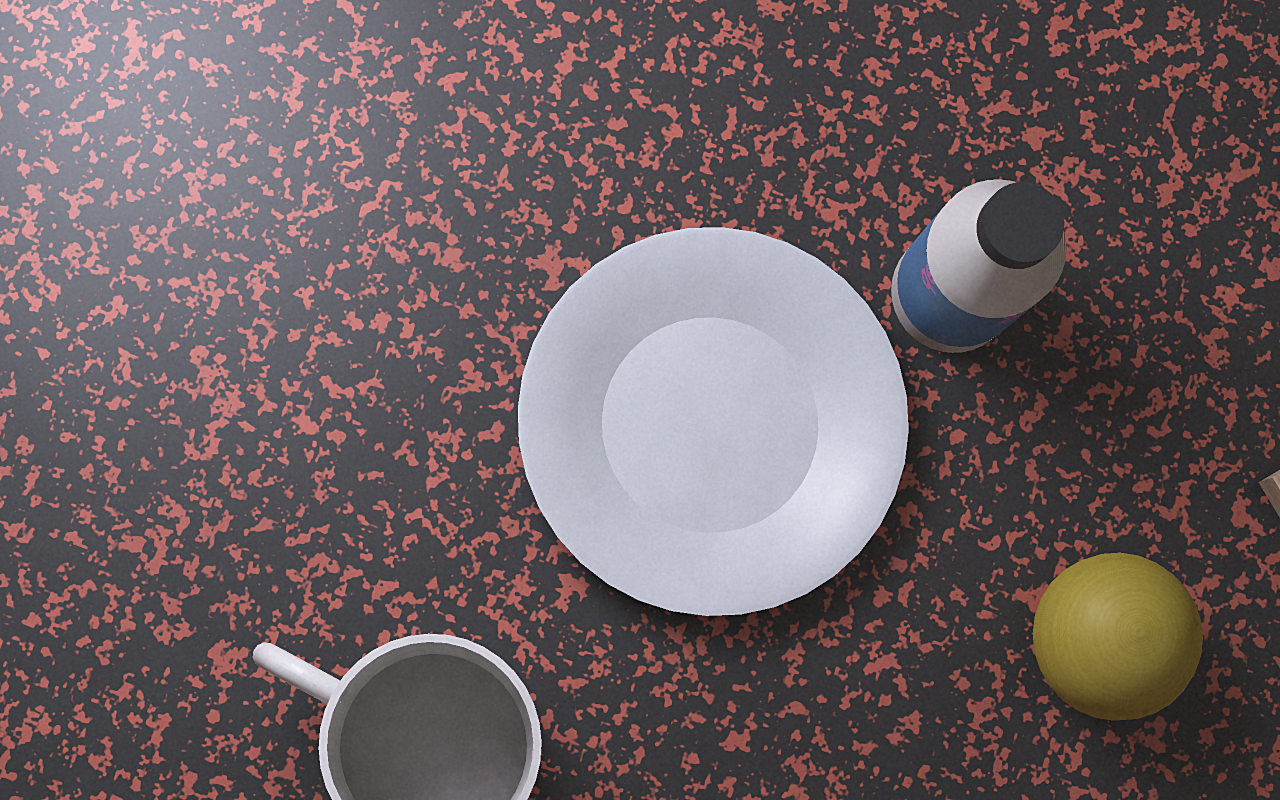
Estimate the true distance between the mug located at (420, 722) and the bottle located at (980, 264). I need it in mm. Answer: 289
Find the distance between the mug located at (420, 722) and the camera. I need it in mm. Answer: 981
Give me the depth of the spot at pixel (725, 522). I need it in mm. Answer: 1002
How far from the camera would you say the bottle located at (980, 264) is? I need it in mm. Answer: 914
Does the gap between the lens and the plate located at (713, 421) exceed 580 millimeters? (yes/no) Answer: yes
500 millimeters — is the ball located at (1117, 636) closer than that to the camera? (yes/no) Answer: no
